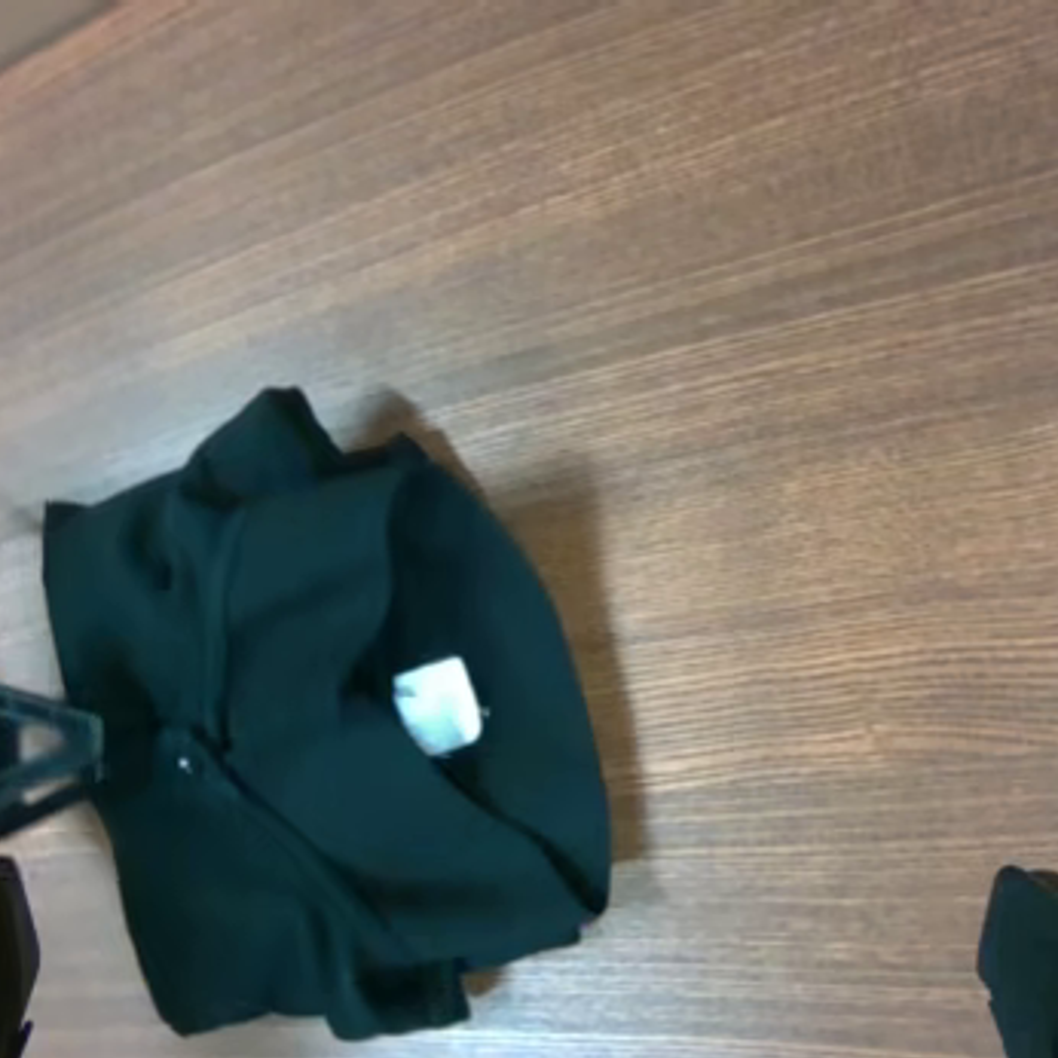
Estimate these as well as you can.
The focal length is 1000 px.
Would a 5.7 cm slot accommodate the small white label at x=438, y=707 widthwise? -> Yep
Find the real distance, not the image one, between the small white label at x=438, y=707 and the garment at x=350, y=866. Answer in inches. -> 2.5 in
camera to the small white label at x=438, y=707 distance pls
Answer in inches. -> 13.8 in
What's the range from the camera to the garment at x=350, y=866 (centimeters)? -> 34.3 cm
